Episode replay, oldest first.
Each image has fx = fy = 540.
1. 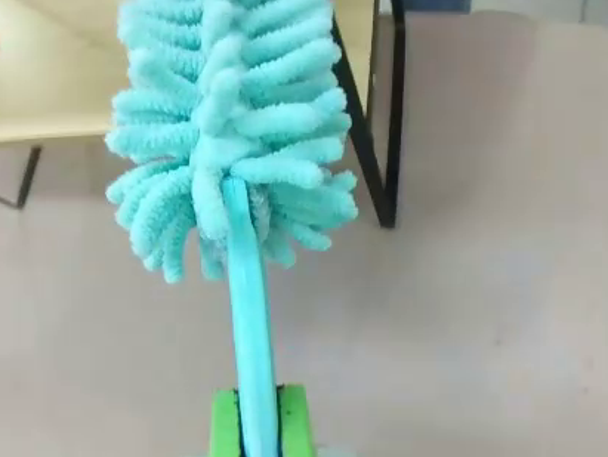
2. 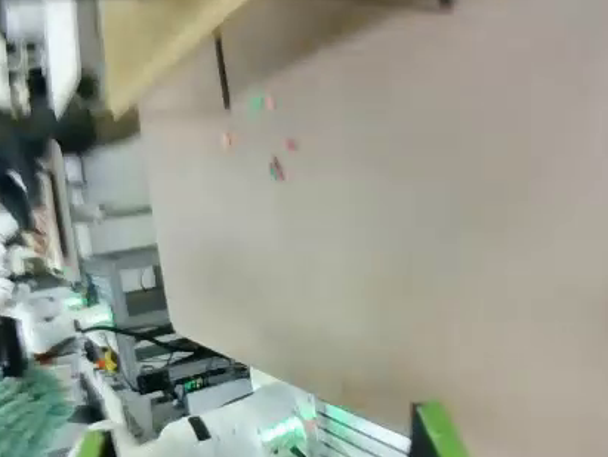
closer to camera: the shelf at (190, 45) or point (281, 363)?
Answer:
The shelf at (190, 45) is the nearer one.
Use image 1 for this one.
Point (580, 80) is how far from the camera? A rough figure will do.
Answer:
Maybe 43 centimetres.
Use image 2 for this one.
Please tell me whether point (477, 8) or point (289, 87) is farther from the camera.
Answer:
That's point (289, 87).
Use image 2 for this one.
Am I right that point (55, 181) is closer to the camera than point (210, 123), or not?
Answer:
No.
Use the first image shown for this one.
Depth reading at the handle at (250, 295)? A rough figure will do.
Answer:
That's 12 centimetres.
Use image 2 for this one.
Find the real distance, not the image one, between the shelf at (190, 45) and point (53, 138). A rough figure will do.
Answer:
Looks like 199 centimetres.
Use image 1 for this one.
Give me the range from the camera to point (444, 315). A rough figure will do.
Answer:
Looks like 40 centimetres.
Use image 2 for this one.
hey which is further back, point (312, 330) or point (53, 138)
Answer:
Looks like point (53, 138).
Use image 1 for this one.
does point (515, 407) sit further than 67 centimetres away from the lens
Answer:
No.
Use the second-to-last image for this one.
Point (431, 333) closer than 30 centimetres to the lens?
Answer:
No.
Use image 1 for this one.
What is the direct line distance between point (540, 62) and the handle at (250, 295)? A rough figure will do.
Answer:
It's about 43 centimetres.
